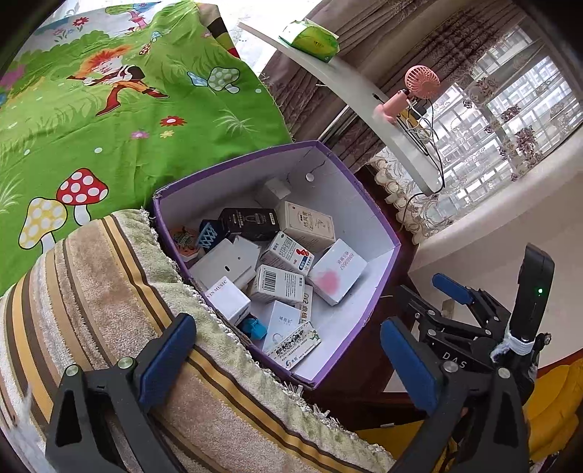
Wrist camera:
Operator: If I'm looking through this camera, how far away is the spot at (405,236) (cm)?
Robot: It's roughly 153.0 centimetres from the lens.
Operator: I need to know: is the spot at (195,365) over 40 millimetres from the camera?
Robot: Yes
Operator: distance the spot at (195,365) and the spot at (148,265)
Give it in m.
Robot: Roughly 0.069 metres.
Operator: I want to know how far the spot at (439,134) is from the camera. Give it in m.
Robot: It's about 1.194 metres away.
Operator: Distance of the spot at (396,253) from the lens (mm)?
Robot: Looks like 347 millimetres.
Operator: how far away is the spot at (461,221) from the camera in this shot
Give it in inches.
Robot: 47.2 inches, roughly.
